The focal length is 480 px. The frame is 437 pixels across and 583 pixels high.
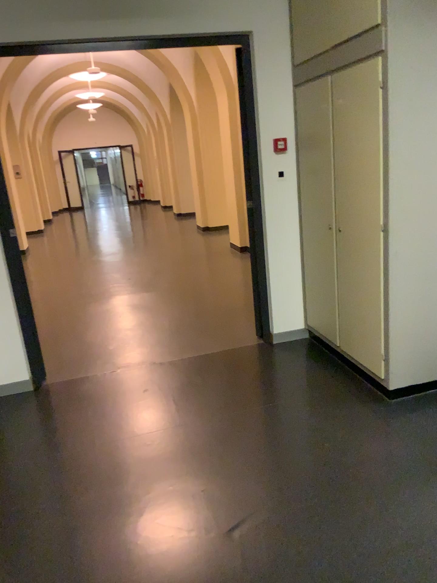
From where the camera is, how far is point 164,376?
342 cm

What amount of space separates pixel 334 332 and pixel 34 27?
106 inches

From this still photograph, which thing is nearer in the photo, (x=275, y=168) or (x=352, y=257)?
(x=352, y=257)

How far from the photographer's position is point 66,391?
3289mm

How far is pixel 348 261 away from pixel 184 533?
67.9 inches

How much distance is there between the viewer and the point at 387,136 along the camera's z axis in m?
2.39

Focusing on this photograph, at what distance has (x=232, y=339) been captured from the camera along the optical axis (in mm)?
3965

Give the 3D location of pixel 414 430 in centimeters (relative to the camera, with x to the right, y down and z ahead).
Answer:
(101, 74, 247)

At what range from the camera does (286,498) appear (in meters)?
2.07

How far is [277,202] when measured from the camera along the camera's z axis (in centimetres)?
356

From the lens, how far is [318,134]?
3.05 m

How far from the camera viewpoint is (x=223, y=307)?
475 centimetres

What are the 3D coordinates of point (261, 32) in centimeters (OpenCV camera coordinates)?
(30, -169, 321)

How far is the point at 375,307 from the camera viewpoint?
8.86 ft

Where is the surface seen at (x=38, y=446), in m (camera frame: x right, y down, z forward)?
(-0.99, 0.89, 2.67)

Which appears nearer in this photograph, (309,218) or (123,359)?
(309,218)

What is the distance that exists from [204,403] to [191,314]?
174cm

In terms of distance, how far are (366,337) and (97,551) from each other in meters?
1.81

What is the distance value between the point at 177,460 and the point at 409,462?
1107mm

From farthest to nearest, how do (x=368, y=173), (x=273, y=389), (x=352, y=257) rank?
(x=273, y=389), (x=352, y=257), (x=368, y=173)

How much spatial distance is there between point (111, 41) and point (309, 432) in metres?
2.60

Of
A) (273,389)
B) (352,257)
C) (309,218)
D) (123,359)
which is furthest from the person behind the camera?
(123,359)

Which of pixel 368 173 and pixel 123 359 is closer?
pixel 368 173
